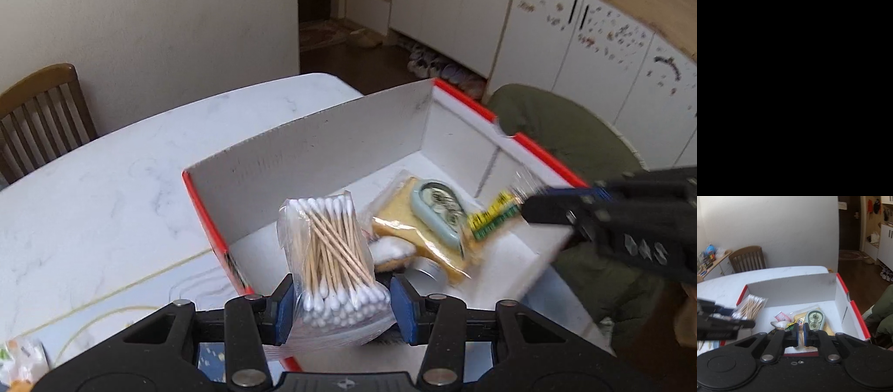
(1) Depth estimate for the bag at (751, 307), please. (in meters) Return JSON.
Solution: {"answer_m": 0.216}
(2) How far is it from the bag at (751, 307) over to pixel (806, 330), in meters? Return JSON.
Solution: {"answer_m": 0.150}
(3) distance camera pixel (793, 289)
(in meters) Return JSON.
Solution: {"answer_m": 0.331}
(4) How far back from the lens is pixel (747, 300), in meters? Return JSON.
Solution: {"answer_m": 0.224}
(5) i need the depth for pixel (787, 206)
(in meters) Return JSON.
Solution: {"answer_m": 0.864}
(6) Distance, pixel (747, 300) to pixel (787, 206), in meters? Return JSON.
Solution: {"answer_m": 1.091}
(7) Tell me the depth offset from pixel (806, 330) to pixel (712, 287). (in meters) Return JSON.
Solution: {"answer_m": 0.487}
